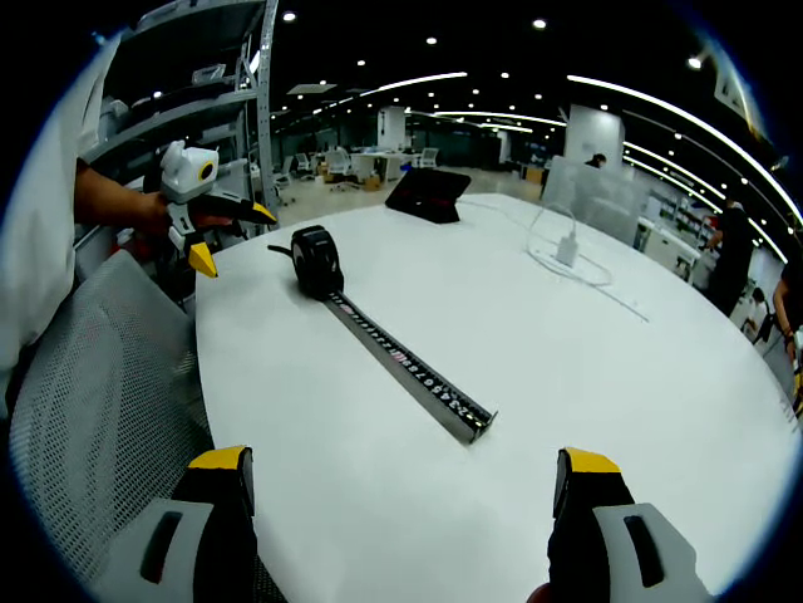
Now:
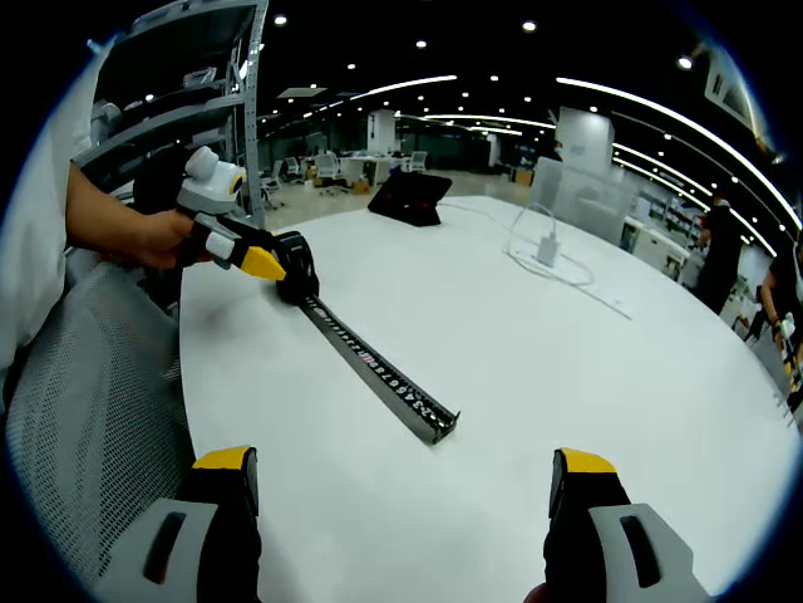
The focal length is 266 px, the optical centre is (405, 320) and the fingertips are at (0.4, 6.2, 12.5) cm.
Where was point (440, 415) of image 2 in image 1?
[477, 415]
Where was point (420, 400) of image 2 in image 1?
[457, 399]
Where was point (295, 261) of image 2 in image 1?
[320, 256]
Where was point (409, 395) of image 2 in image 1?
[445, 394]
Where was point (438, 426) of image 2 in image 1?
[475, 425]
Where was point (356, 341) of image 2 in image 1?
[387, 338]
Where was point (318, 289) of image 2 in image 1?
[342, 285]
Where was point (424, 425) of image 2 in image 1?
[461, 424]
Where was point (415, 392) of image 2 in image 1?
[451, 391]
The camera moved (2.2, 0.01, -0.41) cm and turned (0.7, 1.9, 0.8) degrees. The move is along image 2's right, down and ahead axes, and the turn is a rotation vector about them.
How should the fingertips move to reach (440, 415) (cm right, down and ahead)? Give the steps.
Same point in image 1: (477, 415)
Lens distortion: too large to triangulate
Depth by eye ≈ 19.3 cm
Right of the camera ≈ 2.7 cm
Down from the camera ≈ 7.3 cm
From the fingertips = (right, down, depth) - fingertips = (2.7, 7.3, 19.3) - (0.4, 6.2, 12.5) = (2.3, 1.1, 6.8) cm
Between the fingers? no
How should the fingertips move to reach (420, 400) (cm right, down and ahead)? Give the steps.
Same point in image 1: (457, 399)
Lens distortion: small
Without the rotation = (457, 399) rotated by (-0.7, -1.9, -0.8) degrees = (449, 401)
Disparity in x = 449 - 420 = 29 px
Pixels from centre = 449 - 405 = 44 px
Depth = (focal length × move right - pixels from centre × move ahead) / disparity = (266 × 2.2 - 44 × (-0.41)) / 29 = (585.2 - (-18.04)) / 29 = 603.24 / 29 = 20.8 cm
Right of the camera ≈ 1.3 cm
Down from the camera ≈ 6.4 cm
From the fingertips = (right, down, depth) - fingertips = (1.3, 6.4, 20.8) - (0.4, 6.2, 12.5) = (0.9, 0.2, 8.3) cm
Between the fingers? no
